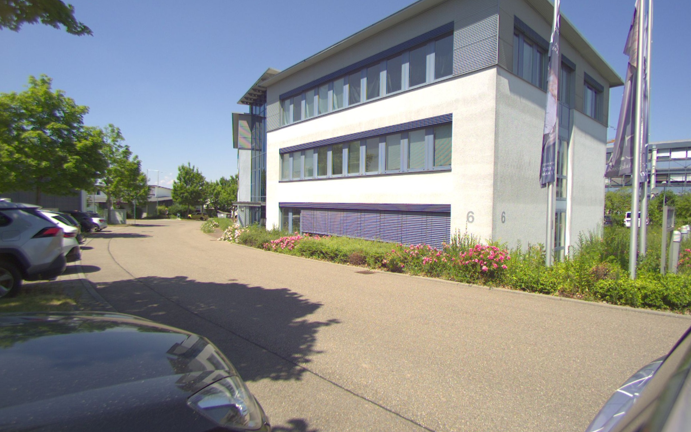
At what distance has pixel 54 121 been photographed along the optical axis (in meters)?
19.4

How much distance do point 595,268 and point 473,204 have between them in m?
5.31

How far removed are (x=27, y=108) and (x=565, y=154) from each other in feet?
89.4

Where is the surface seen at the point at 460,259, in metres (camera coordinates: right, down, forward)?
(2.82, 1.02, 8.86)

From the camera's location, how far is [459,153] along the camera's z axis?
42.2 feet

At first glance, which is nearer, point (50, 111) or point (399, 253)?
point (399, 253)

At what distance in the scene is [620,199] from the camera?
40995 millimetres

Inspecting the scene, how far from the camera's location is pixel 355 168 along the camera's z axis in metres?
17.4

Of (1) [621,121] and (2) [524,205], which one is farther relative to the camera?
(2) [524,205]

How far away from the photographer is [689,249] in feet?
32.1

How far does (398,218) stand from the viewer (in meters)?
15.2

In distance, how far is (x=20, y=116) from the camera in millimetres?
18533

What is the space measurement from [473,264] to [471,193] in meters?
4.38

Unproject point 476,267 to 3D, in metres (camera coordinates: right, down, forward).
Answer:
(3.08, 1.16, 8.45)

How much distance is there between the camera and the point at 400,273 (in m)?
9.73

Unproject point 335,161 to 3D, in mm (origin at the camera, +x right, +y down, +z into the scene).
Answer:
(-534, -2992, 20385)

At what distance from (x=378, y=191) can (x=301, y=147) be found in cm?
664

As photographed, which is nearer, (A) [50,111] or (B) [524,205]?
(B) [524,205]

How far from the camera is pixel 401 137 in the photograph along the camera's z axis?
49.1 feet

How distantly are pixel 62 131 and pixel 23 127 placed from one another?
12.5ft

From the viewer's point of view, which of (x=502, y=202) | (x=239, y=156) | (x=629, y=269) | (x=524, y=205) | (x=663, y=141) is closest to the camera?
(x=629, y=269)

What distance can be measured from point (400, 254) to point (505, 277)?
2.84 meters

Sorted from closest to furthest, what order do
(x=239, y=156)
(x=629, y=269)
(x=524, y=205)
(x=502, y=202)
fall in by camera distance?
1. (x=629, y=269)
2. (x=502, y=202)
3. (x=524, y=205)
4. (x=239, y=156)
